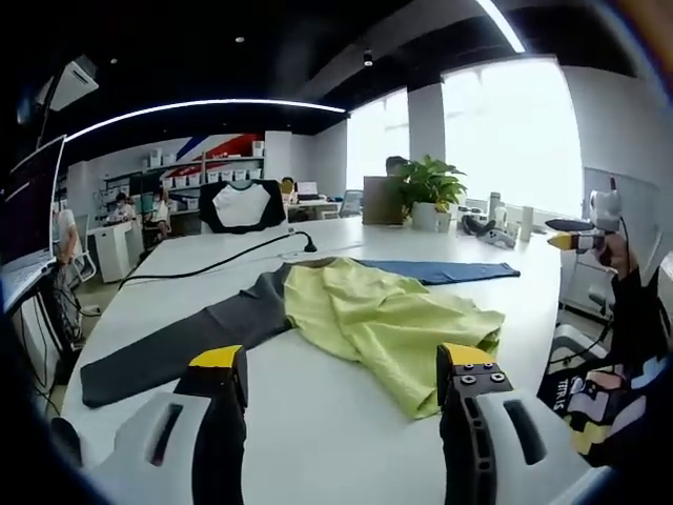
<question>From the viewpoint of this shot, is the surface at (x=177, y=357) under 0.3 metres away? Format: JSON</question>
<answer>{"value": true}</answer>
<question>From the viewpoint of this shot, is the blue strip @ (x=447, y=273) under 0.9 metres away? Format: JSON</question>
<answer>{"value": true}</answer>
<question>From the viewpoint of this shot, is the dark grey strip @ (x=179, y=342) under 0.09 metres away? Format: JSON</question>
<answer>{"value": false}</answer>
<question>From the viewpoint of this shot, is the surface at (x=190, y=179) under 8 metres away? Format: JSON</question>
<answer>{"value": true}</answer>
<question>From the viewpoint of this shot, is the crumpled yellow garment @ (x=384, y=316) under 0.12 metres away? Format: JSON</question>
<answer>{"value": false}</answer>
